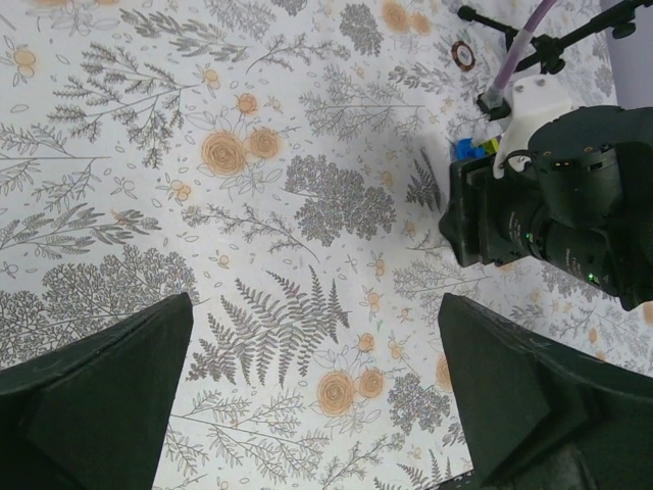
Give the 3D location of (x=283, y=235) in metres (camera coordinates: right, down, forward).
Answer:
(-0.040, -0.009, 0.399)

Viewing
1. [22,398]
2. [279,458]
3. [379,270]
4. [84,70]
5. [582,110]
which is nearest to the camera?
[22,398]

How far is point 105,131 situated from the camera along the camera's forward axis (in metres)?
0.334

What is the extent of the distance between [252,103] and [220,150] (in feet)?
0.190

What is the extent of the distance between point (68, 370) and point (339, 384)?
13.54 inches

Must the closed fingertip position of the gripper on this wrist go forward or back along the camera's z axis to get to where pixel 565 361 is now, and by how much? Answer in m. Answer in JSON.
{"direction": "back", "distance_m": 0.061}

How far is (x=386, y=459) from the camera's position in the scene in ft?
1.371

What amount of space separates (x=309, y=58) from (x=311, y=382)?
315 mm

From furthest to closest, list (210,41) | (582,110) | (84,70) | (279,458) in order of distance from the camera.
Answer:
(210,41) → (279,458) → (84,70) → (582,110)

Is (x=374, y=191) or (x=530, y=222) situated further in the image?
(x=374, y=191)

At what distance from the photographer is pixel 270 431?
1.198 feet

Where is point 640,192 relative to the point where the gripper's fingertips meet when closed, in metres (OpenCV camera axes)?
(0.180, -0.050, 0.097)

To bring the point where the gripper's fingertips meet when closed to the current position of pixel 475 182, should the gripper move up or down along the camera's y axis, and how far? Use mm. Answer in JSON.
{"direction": "up", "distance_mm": 71}

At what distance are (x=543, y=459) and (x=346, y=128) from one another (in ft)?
1.331

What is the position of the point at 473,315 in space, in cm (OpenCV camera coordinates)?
(4.2, 2.0, 12.4)

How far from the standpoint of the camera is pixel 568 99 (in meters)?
0.324

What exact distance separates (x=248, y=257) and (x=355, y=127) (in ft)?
0.609

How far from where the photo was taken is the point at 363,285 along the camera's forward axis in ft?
1.429

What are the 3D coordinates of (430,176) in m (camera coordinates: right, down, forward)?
(0.118, -0.079, 0.505)

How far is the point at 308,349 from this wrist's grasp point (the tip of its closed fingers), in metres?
0.257

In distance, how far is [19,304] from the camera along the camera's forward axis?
29.0cm

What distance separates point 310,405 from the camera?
387 millimetres

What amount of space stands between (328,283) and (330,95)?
0.192 metres

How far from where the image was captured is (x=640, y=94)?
76.5 centimetres

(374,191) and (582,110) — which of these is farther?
(374,191)

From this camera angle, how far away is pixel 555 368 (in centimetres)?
8.5
